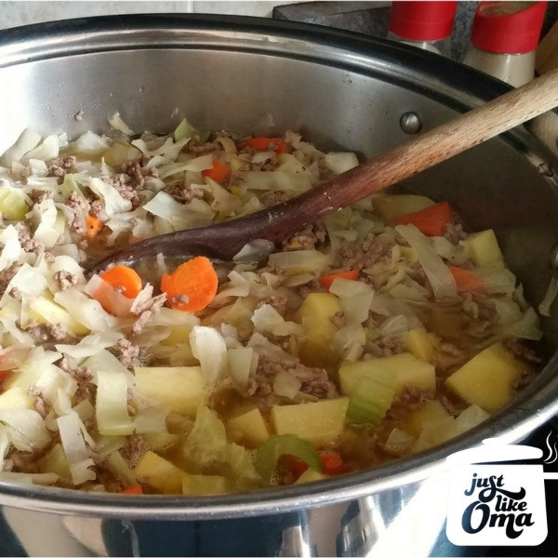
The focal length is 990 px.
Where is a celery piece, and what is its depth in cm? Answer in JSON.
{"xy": [285, 449], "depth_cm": 32.3}
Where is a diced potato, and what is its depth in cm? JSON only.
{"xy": [392, 368], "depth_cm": 34.8}
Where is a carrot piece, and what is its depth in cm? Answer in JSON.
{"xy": [428, 219], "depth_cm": 41.2}
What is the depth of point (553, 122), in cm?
36.6
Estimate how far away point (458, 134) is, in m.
0.363
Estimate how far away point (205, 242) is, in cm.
39.3
